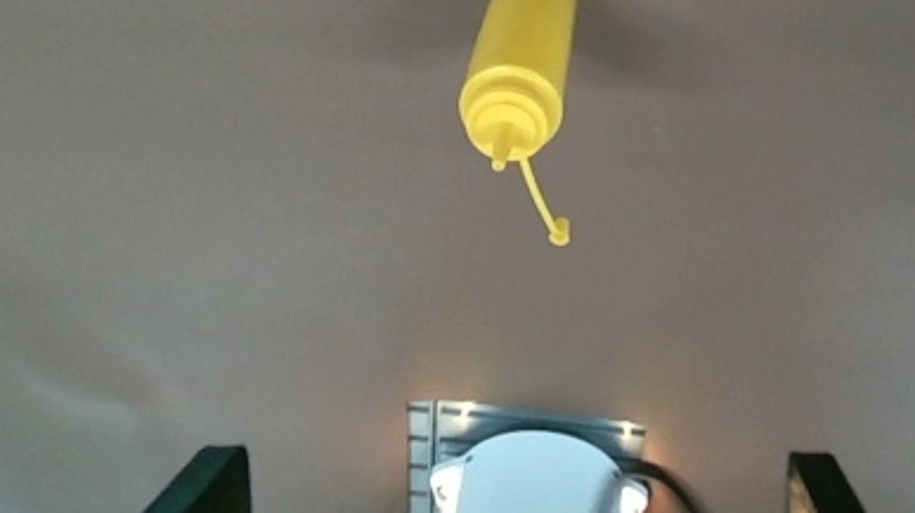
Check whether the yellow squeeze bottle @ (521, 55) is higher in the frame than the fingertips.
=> yes
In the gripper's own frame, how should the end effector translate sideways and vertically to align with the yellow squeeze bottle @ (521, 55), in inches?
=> 0.7 in to the left, 2.7 in up
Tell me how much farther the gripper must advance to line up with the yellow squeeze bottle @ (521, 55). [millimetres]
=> 275 mm
